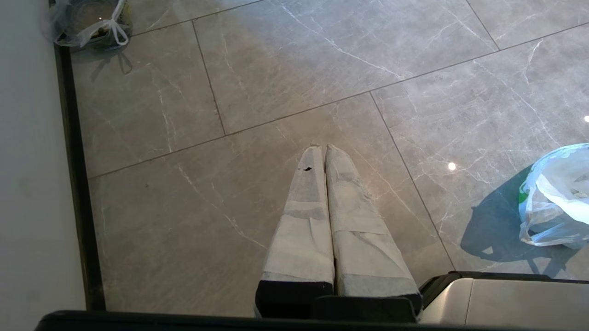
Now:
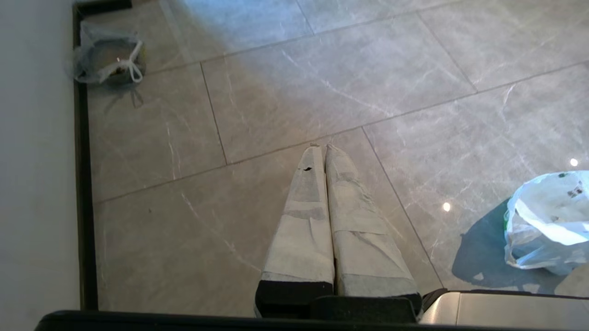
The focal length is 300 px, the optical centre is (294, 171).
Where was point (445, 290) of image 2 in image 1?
[455, 274]
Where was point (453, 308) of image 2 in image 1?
[464, 294]
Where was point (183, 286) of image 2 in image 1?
[185, 262]
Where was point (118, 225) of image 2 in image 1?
[115, 201]
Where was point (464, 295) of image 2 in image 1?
[477, 281]
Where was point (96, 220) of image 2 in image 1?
[93, 196]
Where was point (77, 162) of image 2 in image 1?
[66, 136]
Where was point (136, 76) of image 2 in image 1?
[121, 38]
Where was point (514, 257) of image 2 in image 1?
[529, 234]
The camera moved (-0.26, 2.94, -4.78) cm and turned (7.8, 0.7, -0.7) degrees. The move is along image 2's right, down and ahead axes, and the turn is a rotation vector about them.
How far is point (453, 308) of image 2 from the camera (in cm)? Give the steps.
In image 1: (464, 294)
Lens distortion: small
Corrected for the turn = (464, 294) rotated by (-7.8, -0.7, 0.7) degrees = (469, 346)
Disparity in y = 346 - 308 = 38 px
Pixels from centre = 346 - 171 = 175 px
Depth = (focal length × move down - pixels from centre × move ahead) / disparity = (300 × 2.94 - 175 × (-4.78)) / 38 = (882 - (-836.5)) / 38 = 1718.5 / 38 = 45.2 cm
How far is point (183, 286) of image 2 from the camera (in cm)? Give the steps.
In image 1: (185, 262)
Lens distortion: small
Corrected for the turn = (185, 262) rotated by (-7.8, -0.7, 0.7) degrees = (173, 308)
Disparity in y = 308 - 286 = 22 px
Pixels from centre = 308 - 171 = 137 px
Depth = (focal length × move down - pixels from centre × move ahead) / disparity = (300 × 2.94 - 137 × (-4.78)) / 22 = (882 - (-654.86)) / 22 = 1536.86 / 22 = 69.9 cm
